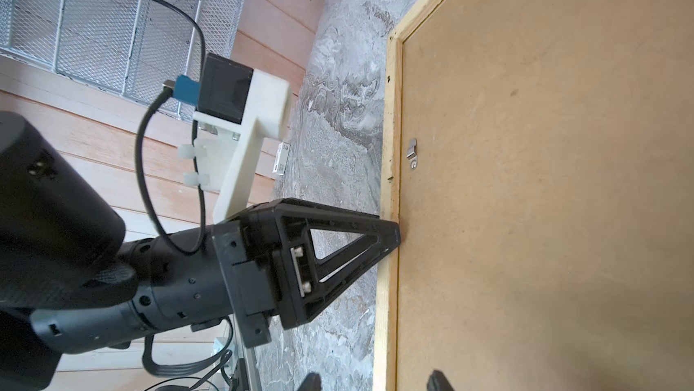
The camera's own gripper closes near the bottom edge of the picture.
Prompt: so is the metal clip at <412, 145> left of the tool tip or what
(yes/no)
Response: no

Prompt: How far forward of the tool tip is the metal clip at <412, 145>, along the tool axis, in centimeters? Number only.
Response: 15.4

